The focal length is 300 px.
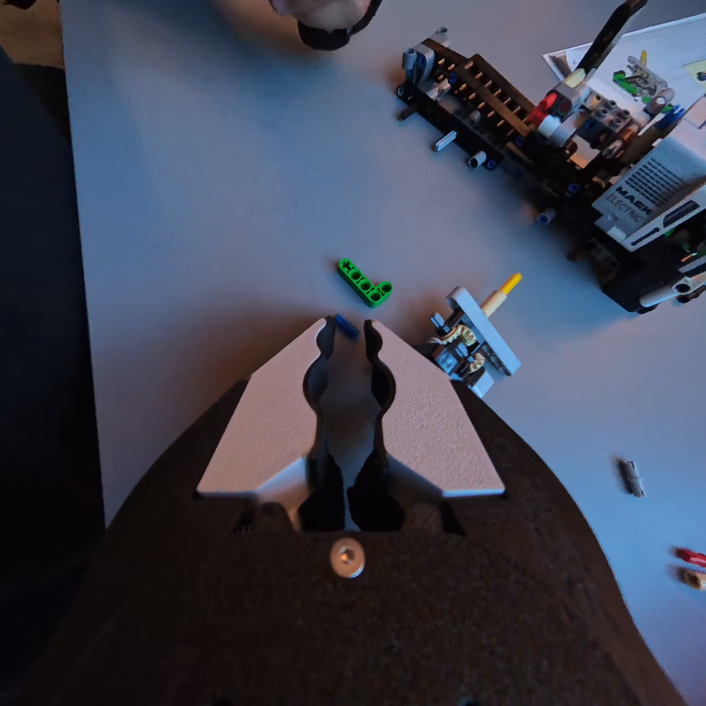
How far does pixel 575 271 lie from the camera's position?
178mm

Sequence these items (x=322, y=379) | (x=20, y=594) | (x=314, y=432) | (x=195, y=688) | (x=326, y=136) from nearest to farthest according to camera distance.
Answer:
(x=195, y=688) → (x=314, y=432) → (x=322, y=379) → (x=20, y=594) → (x=326, y=136)

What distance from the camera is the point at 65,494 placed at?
0.136m

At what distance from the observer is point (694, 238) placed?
13.7 cm

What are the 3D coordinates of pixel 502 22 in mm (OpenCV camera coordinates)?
(117, -258, 231)

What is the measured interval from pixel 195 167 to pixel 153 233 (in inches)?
1.95

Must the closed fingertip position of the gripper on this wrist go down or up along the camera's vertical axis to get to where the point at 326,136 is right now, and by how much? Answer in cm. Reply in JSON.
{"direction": "up", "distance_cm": 12.6}

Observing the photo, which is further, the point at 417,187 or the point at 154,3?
the point at 154,3

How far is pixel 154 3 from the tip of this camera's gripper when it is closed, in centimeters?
28.0

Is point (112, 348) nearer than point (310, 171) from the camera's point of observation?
Yes

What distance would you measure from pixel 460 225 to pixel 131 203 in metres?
0.193

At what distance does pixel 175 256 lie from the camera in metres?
0.164

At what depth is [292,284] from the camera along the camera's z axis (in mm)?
164

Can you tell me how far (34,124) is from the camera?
0.163 metres

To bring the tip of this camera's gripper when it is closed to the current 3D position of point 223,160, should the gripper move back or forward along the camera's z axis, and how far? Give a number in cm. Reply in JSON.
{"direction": "forward", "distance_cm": 3.0}

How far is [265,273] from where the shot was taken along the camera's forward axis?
0.540 ft

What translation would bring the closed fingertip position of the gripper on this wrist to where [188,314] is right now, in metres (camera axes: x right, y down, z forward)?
(-0.086, -0.005, 0.003)

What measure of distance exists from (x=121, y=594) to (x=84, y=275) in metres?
0.170

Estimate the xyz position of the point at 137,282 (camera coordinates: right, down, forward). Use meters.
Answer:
(-0.115, -0.038, 0.158)

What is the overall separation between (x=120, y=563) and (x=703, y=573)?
225mm

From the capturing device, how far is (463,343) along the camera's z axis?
141 mm

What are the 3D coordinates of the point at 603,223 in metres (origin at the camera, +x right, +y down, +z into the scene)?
(0.129, -0.067, 0.152)

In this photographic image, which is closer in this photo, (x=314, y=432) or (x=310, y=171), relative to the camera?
(x=314, y=432)

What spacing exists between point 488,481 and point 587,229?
0.199m

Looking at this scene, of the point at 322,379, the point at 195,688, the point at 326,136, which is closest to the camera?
the point at 195,688

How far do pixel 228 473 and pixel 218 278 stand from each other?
125mm

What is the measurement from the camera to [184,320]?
0.155m
